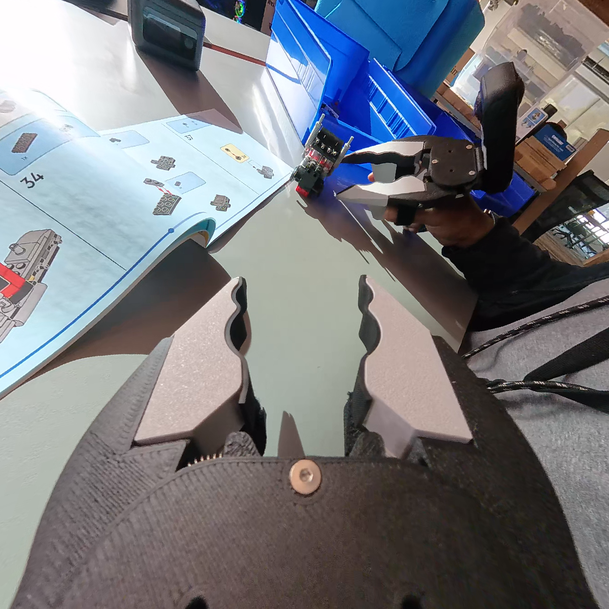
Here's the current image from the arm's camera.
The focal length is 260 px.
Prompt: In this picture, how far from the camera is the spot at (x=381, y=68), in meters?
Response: 0.50

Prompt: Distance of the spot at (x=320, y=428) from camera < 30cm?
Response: Yes

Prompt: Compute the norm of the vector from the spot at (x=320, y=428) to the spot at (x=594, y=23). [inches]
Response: 83

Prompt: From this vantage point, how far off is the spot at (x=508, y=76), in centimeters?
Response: 21

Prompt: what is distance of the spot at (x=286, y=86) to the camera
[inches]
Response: 17

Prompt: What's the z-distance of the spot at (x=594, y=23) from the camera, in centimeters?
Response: 115

